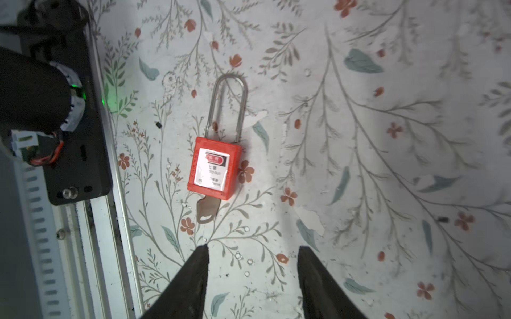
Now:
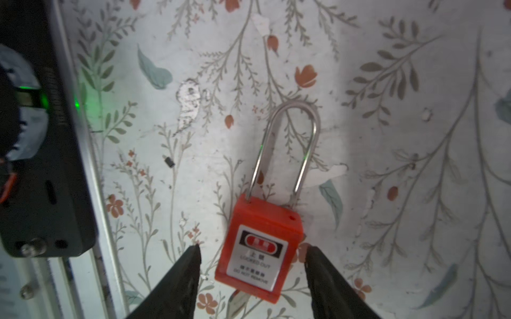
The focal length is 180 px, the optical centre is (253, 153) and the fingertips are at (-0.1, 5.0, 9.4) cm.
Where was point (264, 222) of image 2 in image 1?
[214, 144]
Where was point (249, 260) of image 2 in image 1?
[207, 171]
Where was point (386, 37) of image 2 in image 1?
[276, 33]
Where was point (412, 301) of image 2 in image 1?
[325, 199]
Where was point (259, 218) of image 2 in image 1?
[210, 142]
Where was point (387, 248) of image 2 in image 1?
[301, 162]
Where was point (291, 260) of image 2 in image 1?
[237, 173]
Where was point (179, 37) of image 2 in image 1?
[163, 49]
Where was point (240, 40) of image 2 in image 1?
[197, 46]
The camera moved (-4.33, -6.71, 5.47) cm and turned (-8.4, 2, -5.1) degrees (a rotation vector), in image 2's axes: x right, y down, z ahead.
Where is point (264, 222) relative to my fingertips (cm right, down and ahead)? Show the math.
In image 1: (214, 144)
Lens distortion: small
Without the rotation = (214, 144) rotated by (8.4, -2, 5.1) degrees = (209, 113)
Shift in y = 113 - 222 = -109 px
Pixels from centre = 113 - 153 = -40 px
Depth = (focal length × move down - pixels from centre × move ahead) / shift = (180 × (-6.71) - (-40) × 5.47) / (-109) = (-1207.8 - (-218.8)) / (-109) = -989 / (-109) = 9.1 cm
Right of the camera ≈ 0.6 cm
Down from the camera ≈ 3.3 cm
Offset = (right, down, depth) - fingertips = (0.6, 3.3, 9.1) - (-0.1, 5.0, 9.4) = (0.7, -1.7, -0.3) cm
Between the fingers? maybe
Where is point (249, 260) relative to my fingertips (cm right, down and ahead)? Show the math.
In image 1: (207, 171)
Lens distortion: small
Without the rotation = (207, 171) rotated by (8.4, -2, 5.1) degrees = (200, 140)
Shift in y = 140 - 260 = -120 px
Pixels from centre = 140 - 153 = -13 px
Depth = (focal length × move down - pixels from centre × move ahead) / shift = (180 × (-6.71) - (-13) × 5.47) / (-120) = (-1207.8 - (-71.11)) / (-120) = -1136.69 / (-120) = 9.5 cm
Right of the camera ≈ -0.2 cm
Down from the camera ≈ 5.3 cm
Offset = (right, down, depth) - fingertips = (-0.2, 5.3, 9.5) - (-0.1, 5.0, 9.4) = (-0.1, 0.3, 0.1) cm
Between the fingers? yes
